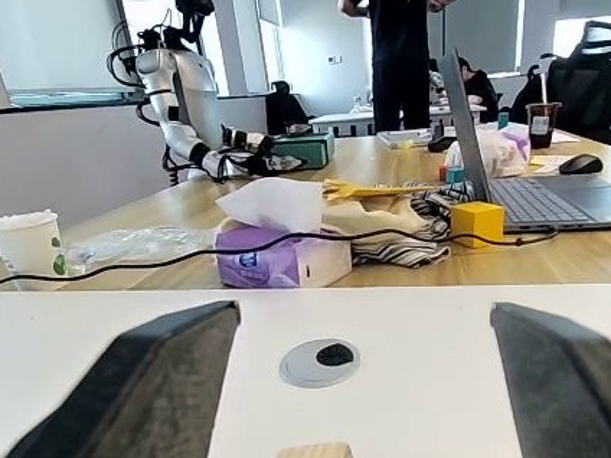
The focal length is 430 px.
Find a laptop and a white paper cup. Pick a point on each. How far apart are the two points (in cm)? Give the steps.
Laptop: pixel (565, 203), depth ≈ 63.2 cm
White paper cup: pixel (28, 239), depth ≈ 51.2 cm
Offset in the image plane ≈ 69.0 cm
Depth offset = 63.2 - 51.2 = 12.0 cm
Distance = sqrt(offset in the image plane^2 + depth offset^2) = sqrt(69.0^2 + 12.0^2) = 70.0 cm
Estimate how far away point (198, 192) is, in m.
0.950
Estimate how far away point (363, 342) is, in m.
0.325
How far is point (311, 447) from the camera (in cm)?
22.2
